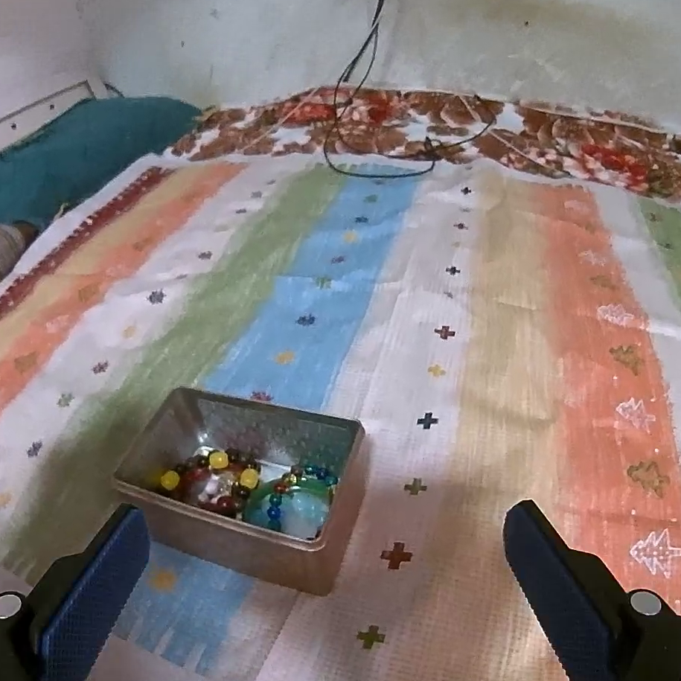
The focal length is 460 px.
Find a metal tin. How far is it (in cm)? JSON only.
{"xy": [192, 420], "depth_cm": 33.4}
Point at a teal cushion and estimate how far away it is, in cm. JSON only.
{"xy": [56, 167], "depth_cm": 73.9}
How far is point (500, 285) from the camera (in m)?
0.471
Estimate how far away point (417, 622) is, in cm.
23.9
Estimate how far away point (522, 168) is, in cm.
71.9
